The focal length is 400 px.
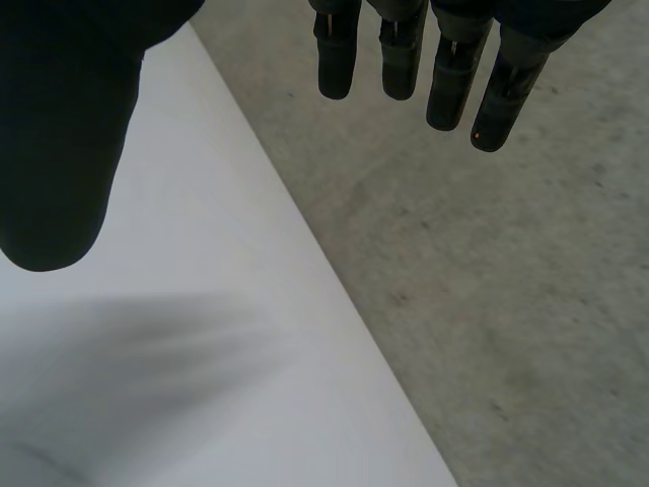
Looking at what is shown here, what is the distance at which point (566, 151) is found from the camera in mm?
555

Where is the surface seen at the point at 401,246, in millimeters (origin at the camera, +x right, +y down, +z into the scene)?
(128, 9, 639)

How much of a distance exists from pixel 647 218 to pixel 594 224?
2.28 inches

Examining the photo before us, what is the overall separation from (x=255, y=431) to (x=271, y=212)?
13.71 inches

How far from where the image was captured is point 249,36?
79.5cm

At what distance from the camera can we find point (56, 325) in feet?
0.72

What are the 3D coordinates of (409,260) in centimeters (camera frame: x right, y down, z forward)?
(13.9, 3.2, 63.2)

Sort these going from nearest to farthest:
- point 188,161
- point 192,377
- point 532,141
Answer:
point 192,377 → point 188,161 → point 532,141

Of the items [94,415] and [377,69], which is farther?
[377,69]

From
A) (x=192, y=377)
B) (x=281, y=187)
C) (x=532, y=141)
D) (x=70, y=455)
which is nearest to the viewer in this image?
(x=70, y=455)

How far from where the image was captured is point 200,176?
0.46 metres

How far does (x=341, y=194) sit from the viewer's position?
27.08 inches

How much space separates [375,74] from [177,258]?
1.642ft

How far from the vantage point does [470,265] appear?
0.59 metres

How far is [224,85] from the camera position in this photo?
0.80 meters

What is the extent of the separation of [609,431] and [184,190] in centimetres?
60.2

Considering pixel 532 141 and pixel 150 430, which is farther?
pixel 532 141

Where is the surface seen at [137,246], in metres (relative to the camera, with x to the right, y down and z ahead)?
(-0.142, 0.004, 0.308)

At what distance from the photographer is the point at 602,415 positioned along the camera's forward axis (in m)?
0.51

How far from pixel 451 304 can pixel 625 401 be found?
0.24m

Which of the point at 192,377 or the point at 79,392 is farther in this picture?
the point at 192,377

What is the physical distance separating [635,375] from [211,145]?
62.9 centimetres

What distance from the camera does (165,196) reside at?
379mm
